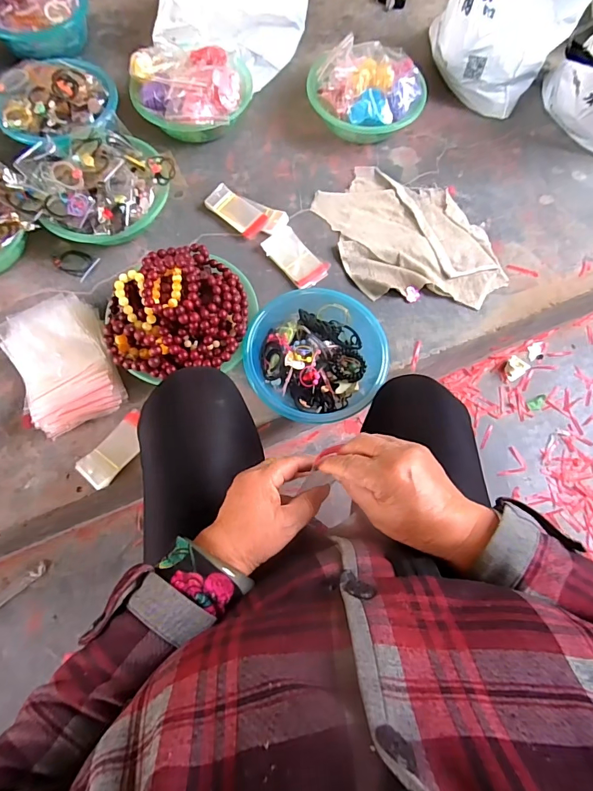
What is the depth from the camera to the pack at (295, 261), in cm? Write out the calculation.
Edge pixels: (270, 234), (318, 282)
True size across the line of sight: about 12.8 cm
Size in the image = sqrt((318 - 270)^2 + (282 - 234)^2) = 68 px
Focal length: about 410 px
Depth = focal length * true size / size in the image = 410 * 12.8 / 68 = 77.2 cm
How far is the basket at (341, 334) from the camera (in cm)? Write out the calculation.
Edge pixels: (242, 355), (389, 355)
True size across the line of sight: about 24.2 cm
Size in the image = 389 - 242 = 147 px
Depth = focal length * true size / size in the image = 410 * 24.2 / 147 = 67.5 cm
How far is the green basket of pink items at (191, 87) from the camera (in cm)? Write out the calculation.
Edge pixels: (129, 91), (252, 91)
True size across the line of sight: about 24.9 cm
Size in the image = 252 - 129 = 123 px
Depth = focal length * true size / size in the image = 410 * 24.9 / 123 = 83.0 cm
